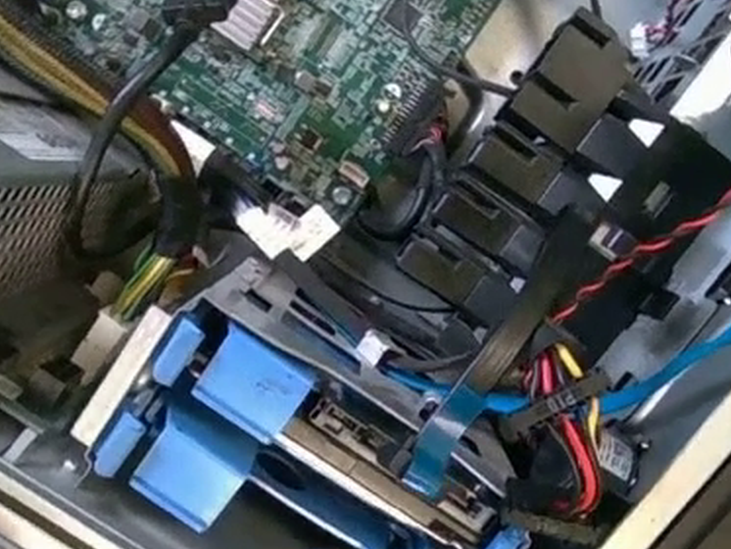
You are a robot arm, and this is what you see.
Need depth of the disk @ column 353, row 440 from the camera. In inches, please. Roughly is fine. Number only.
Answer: 8
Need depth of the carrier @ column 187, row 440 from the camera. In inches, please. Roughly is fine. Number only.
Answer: 8
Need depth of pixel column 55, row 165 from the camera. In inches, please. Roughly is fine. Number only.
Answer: 9
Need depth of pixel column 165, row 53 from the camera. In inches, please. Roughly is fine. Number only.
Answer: 10
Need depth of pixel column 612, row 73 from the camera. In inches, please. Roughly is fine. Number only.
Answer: 10
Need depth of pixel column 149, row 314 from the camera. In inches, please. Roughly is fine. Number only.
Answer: 8
